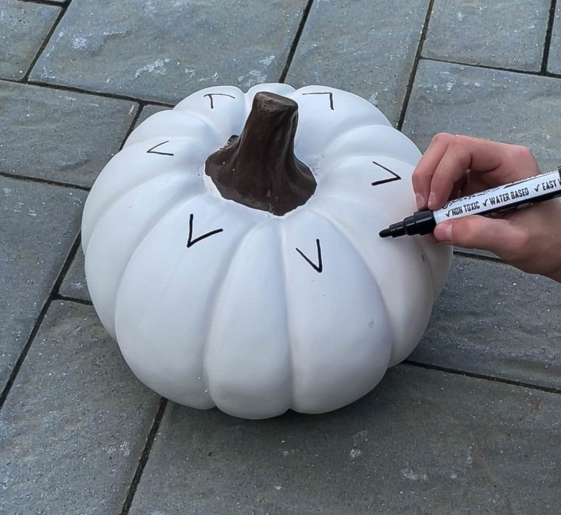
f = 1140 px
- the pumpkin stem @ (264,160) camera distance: 90 centimeters.
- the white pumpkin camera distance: 89 centimeters.
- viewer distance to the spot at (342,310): 89 centimeters.
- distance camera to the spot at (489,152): 91 centimeters.
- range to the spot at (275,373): 90 centimeters.
